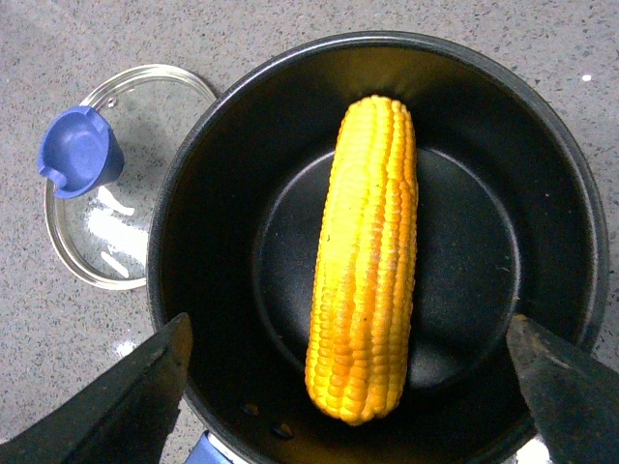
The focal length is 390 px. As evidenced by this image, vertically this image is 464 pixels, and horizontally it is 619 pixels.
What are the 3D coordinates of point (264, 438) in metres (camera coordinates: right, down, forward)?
(-0.018, 0.079, 0.151)

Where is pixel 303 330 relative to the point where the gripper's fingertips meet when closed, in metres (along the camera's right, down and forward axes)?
(-0.012, 0.032, 0.124)

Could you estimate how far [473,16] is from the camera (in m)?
0.230

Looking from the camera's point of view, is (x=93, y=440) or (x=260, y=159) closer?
(x=93, y=440)

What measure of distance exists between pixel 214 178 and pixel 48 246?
21.2cm

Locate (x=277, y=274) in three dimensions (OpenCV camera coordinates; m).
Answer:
(-0.020, 0.023, 0.236)

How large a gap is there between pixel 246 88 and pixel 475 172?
0.414 ft

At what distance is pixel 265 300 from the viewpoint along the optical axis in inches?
9.28

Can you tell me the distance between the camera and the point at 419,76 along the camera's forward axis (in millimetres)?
165

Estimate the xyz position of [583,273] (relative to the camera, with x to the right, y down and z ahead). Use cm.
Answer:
(9.0, 1.2, 12.5)

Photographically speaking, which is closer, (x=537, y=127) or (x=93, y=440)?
(x=93, y=440)

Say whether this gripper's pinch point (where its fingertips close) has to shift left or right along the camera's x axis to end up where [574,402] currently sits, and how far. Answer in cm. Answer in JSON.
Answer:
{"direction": "right", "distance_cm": 4.6}

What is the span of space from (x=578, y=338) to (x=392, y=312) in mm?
75

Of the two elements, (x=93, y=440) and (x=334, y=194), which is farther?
(x=334, y=194)

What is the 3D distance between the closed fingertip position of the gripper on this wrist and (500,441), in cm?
6.3

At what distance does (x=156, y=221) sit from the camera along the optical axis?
17.5cm

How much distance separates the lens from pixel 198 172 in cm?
18.5

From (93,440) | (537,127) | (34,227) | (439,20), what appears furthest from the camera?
(34,227)

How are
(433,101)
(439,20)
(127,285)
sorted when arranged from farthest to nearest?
(127,285) → (439,20) → (433,101)

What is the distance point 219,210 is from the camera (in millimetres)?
208

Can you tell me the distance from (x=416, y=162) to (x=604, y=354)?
133 millimetres

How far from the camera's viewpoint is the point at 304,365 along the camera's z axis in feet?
0.713

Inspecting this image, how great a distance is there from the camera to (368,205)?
180 mm

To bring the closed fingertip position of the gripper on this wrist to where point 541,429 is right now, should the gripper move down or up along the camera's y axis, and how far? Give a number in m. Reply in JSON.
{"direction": "down", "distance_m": 0.022}

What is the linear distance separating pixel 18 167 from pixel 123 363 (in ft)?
1.189

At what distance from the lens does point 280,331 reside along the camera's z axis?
0.229m

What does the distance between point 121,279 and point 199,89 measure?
152mm
